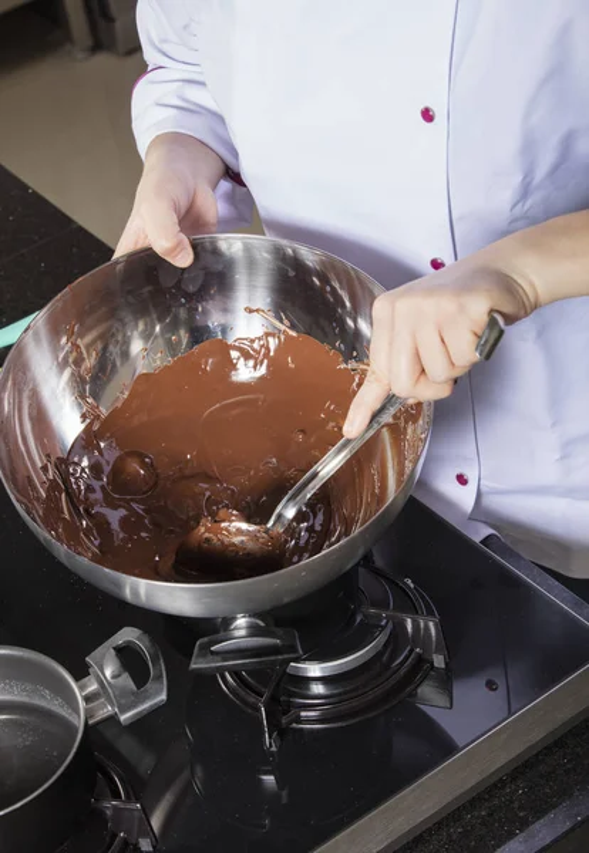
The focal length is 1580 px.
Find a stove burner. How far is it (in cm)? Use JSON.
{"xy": [353, 664], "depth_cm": 107.0}
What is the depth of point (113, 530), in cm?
113.5
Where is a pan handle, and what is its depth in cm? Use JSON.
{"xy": [246, 647], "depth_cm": 102.9}
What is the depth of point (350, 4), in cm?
112.1
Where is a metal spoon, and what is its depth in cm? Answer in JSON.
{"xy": [362, 440], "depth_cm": 109.8}
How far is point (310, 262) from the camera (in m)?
1.212
